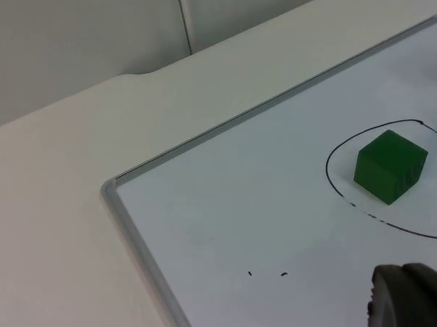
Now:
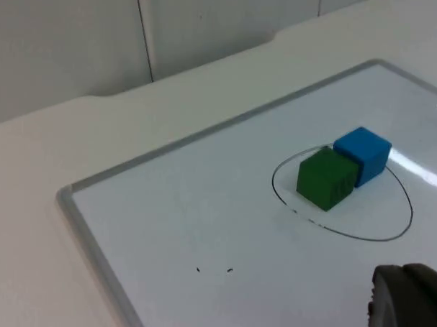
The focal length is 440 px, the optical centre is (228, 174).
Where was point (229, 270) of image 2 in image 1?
[283, 274]
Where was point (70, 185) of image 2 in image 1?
[114, 179]
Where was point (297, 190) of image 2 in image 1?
[355, 180]
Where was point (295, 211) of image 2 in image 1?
[354, 205]
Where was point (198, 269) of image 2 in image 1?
[250, 273]
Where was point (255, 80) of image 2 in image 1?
[303, 48]
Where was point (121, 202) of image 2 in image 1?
[166, 196]
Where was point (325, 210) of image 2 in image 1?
[388, 204]
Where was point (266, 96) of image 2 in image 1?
[315, 67]
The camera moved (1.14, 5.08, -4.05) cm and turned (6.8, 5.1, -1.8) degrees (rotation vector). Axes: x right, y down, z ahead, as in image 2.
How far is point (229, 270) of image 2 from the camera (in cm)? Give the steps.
In image 1: (283, 274)
Lens distortion: small
Without the rotation = (283, 274) rotated by (-6.8, -5.1, 1.8) degrees = (241, 331)
Shift in y = 331 − 270 = 61 px
Pixels from centre = 331 − 174 = 157 px
Depth = (focal length × move down − pixels from centre × move ahead) ÷ shift = (440 × 5.08 − 157 × (-4.05)) ÷ 61 = (2235.2 − (-635.85)) ÷ 61 = 2871.05 ÷ 61 = 47.1 cm
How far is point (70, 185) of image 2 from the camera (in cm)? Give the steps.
In image 1: (114, 179)
Lens distortion: small
Without the rotation = (114, 179) rotated by (-6.8, -5.1, 1.8) degrees = (69, 228)
Shift in y = 228 − 185 = 43 px
Pixels from centre = 228 − 174 = 54 px
Depth = (focal length × move down − pixels from centre × move ahead) ÷ shift = (440 × 5.08 − 54 × (-4.05)) ÷ 43 = (2235.2 − (-218.7)) ÷ 43 = 2453.9 ÷ 43 = 57.1 cm
